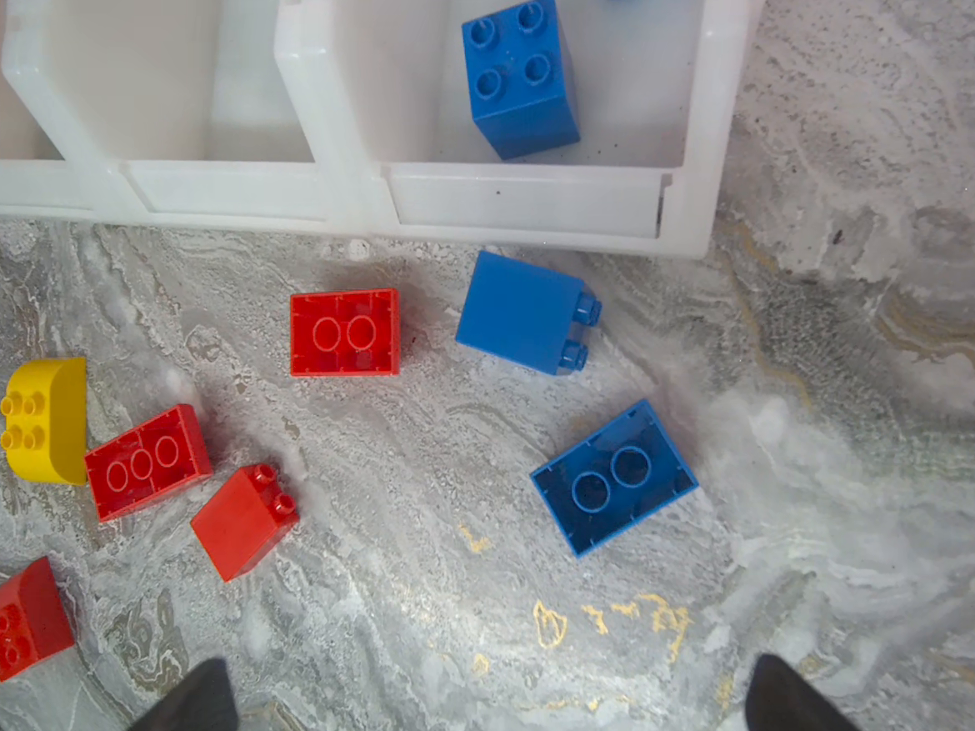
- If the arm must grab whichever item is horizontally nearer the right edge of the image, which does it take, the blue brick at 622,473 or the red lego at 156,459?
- The blue brick.
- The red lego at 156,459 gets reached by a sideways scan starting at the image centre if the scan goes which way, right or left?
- Left.
